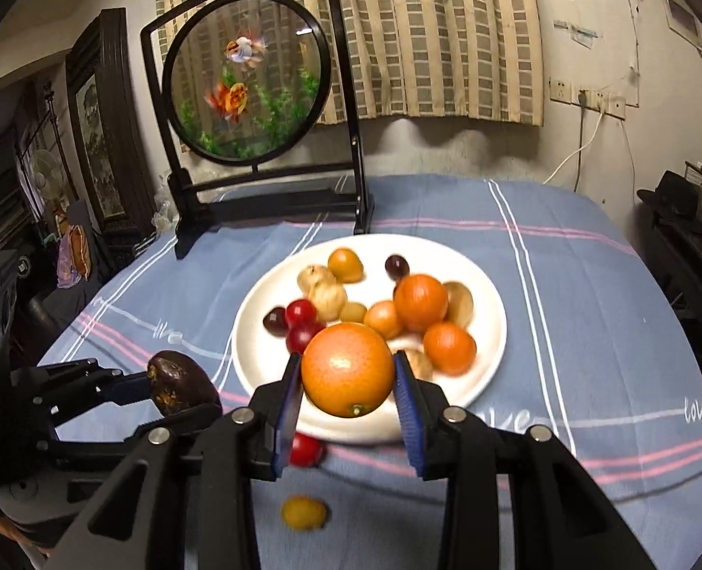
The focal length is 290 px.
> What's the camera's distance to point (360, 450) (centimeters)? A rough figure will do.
It's roughly 19 centimeters from the lens.
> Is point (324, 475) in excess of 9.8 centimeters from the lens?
Yes
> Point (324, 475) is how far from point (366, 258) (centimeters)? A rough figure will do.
About 24 centimeters apart.
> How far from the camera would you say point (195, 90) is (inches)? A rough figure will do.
Estimated at 14 inches.
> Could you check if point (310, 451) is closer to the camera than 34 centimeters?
Yes
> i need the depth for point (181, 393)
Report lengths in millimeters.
About 129 millimeters.
